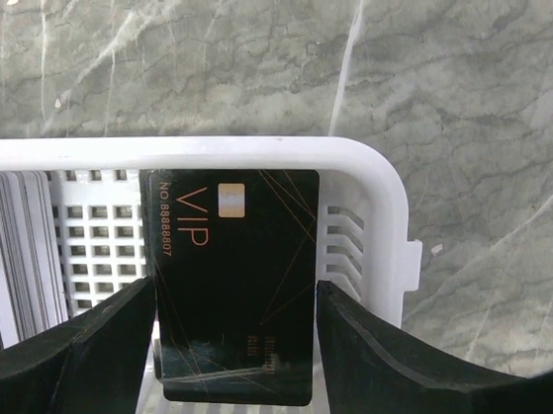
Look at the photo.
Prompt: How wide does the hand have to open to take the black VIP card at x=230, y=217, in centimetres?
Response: 5.1

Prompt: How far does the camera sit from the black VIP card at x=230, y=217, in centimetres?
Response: 13.3

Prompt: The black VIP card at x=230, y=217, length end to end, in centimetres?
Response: 7.8

